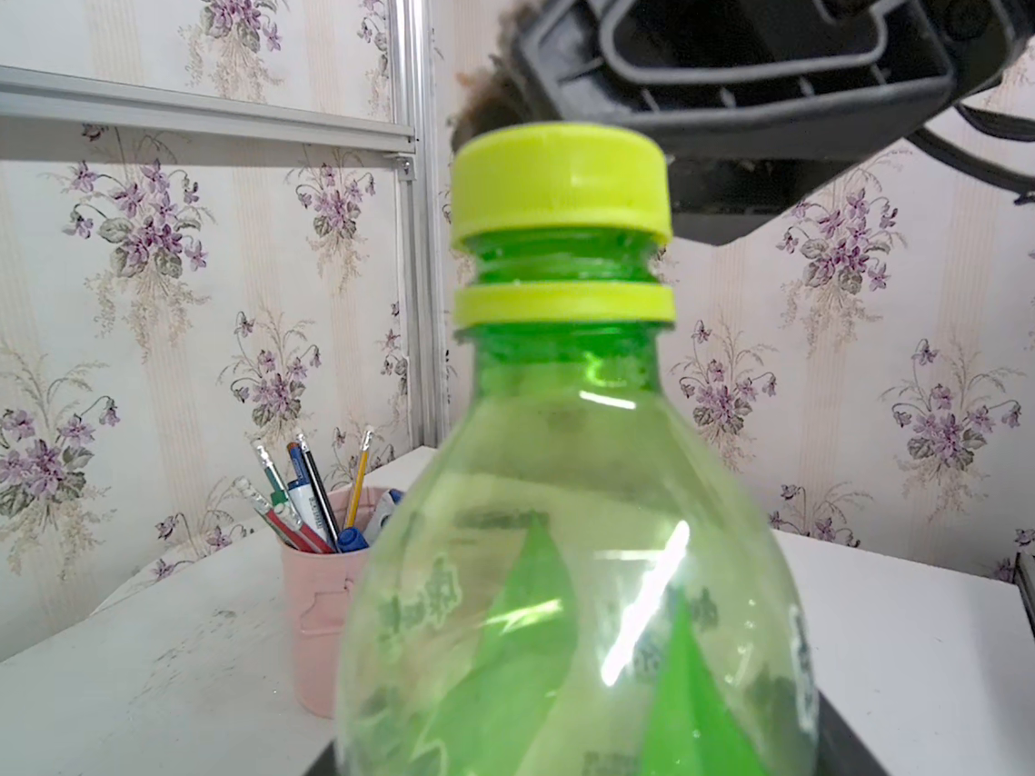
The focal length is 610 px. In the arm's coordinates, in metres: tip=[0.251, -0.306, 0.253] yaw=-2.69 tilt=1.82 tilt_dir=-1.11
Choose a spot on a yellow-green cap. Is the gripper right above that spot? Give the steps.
Yellow-green cap: at (559, 185)
Going straight down, the gripper lands at: (597, 713)
Offset right in the image ≈ -0.007 m
Offset up in the image ≈ -0.007 m (measured in the arm's xy plane; from this camera angle, the point appears above the landing spot)
Image right, in the arm's axes = (cos(yaw), sin(yaw)) = (cos(-2.69), sin(-2.69)) = (-0.900, -0.436)
Image up, in the arm's axes = (-sin(yaw), cos(yaw)) = (0.436, -0.900)
Move = offset right × image right + offset up × image up = -0.007 × (-0.900, -0.436) + (-0.007) × (0.436, -0.900) = (0.003, 0.009) m
Target = tip + move = (0.251, -0.306) + (0.003, 0.009) = (0.254, -0.297) m
Length of the move = √(0.003² + 0.009²) = 0.009 m
Lined up (within 0.02 m)? 0.009 < 0.02, so yes
